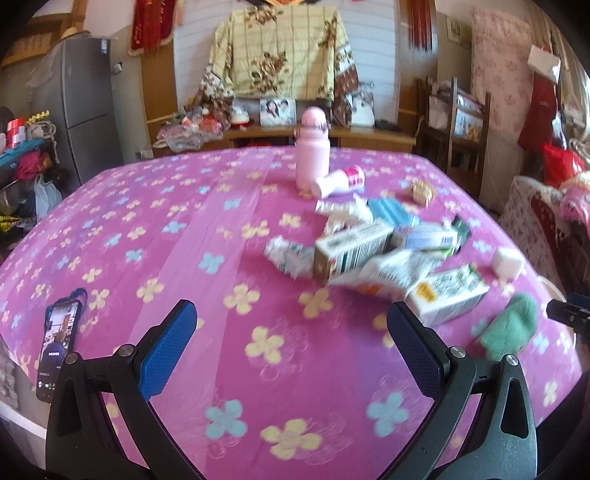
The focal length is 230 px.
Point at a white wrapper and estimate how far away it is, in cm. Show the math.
Pixel: (291, 259)
Opposite edges: (265, 249), (312, 265)
Size in the image = √((312 - 265)² + (265 - 249)²) = 50 px
Physical size ≈ 6.1 cm
Distance = focal length · physical size / size in the image = 230 · 6.1 / 50 = 28.1 cm
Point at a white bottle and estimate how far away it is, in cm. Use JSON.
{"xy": [345, 180], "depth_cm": 42.3}
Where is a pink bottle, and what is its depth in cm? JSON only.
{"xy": [312, 145], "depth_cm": 40.3}
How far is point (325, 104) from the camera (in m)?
1.436
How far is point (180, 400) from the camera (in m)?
0.147
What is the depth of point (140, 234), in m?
0.353
